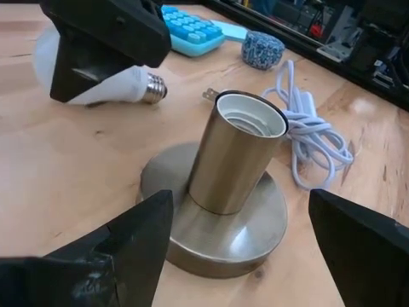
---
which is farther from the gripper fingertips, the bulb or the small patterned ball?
the small patterned ball
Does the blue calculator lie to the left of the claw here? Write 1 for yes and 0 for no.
1
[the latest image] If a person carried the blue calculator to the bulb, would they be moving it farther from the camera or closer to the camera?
closer
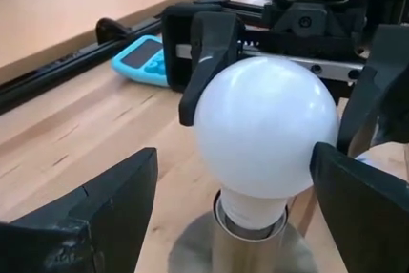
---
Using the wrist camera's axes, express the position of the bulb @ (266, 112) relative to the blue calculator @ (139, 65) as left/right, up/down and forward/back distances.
right: 0.114 m, down: 0.062 m, back: 0.303 m
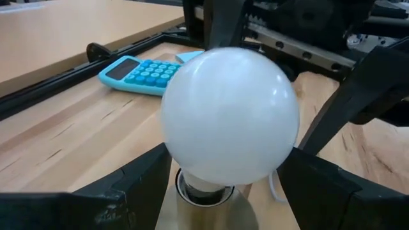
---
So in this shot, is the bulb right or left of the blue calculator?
right
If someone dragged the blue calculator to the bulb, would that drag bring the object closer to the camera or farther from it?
closer
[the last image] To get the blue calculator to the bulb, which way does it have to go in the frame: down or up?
down
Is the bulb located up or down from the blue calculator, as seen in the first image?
down
